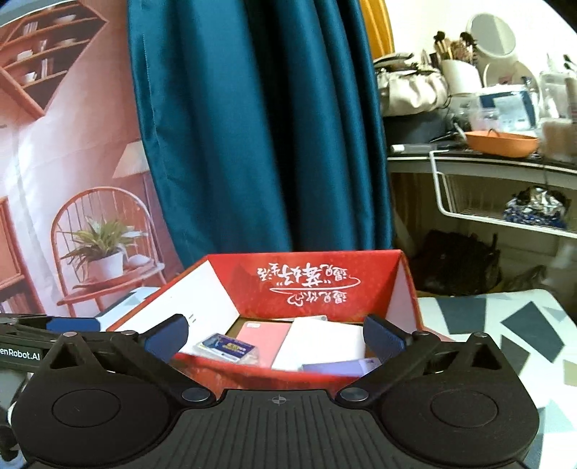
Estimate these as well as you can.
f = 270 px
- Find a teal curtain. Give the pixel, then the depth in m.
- x=252, y=126, 0.391 m
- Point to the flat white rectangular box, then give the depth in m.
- x=321, y=341, 0.339 m
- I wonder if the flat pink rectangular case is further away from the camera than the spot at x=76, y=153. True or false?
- false
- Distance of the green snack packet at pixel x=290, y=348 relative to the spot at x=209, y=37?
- This photo doesn't show any green snack packet.
